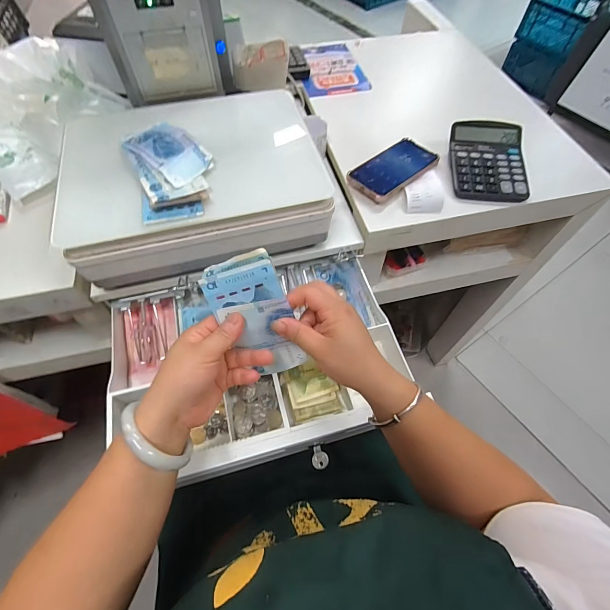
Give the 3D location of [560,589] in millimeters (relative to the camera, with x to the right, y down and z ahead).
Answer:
(138, 155, 185)

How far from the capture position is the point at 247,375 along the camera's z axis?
33.4 centimetres

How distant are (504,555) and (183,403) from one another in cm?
24.7

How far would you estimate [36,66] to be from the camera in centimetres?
58.8

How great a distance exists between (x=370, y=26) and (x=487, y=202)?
8.051 feet

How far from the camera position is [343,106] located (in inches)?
26.96

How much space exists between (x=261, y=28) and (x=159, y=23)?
6.383ft

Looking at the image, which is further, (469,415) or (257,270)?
(469,415)

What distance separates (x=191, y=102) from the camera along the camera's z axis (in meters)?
0.54

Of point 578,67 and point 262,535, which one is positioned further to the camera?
point 578,67

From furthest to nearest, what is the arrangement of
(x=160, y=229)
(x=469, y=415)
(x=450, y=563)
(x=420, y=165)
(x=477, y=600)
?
(x=469, y=415), (x=420, y=165), (x=160, y=229), (x=450, y=563), (x=477, y=600)

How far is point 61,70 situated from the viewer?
0.56m

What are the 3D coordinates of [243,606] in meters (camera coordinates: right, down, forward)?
(-0.035, 0.171, 0.194)

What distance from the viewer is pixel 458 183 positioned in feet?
1.76

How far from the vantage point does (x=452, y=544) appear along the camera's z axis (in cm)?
21.9

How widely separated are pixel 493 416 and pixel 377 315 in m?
0.81

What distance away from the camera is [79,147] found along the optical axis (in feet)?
1.51

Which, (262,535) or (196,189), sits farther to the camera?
(196,189)

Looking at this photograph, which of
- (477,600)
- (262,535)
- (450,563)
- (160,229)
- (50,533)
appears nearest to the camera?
(477,600)

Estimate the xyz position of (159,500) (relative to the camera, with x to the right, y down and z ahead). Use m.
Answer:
(-0.123, 0.165, 0.288)

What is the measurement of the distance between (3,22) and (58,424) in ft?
5.76

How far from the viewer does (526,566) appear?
0.20 m

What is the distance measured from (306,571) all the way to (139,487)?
0.15 m
